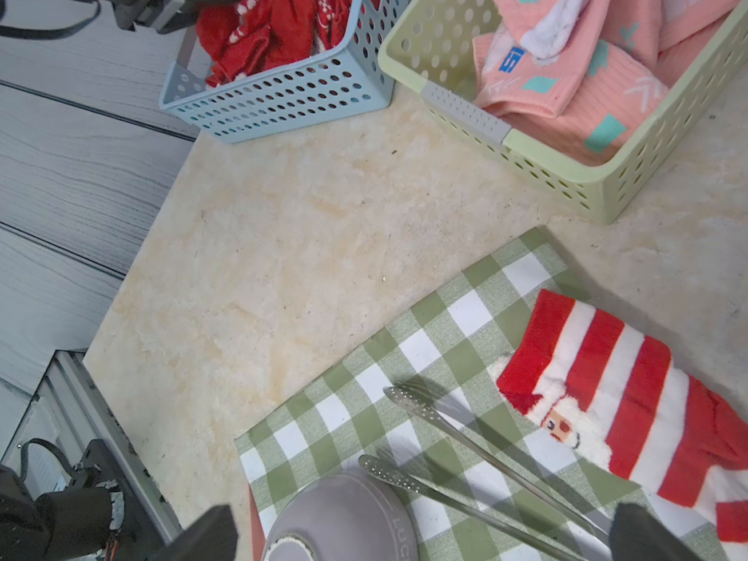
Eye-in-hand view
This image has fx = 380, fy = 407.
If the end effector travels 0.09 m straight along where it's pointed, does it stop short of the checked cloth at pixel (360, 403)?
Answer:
yes
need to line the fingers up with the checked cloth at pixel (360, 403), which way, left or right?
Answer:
left
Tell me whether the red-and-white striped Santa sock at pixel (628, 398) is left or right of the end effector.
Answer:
right
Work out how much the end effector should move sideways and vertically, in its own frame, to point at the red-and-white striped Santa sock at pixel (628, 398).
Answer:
right by 0.112 m and down by 0.058 m
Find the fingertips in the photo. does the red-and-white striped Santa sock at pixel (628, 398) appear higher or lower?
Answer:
higher
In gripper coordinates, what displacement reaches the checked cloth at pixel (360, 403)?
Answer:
left by 0.056 m, down by 0.127 m and forward by 0.180 m
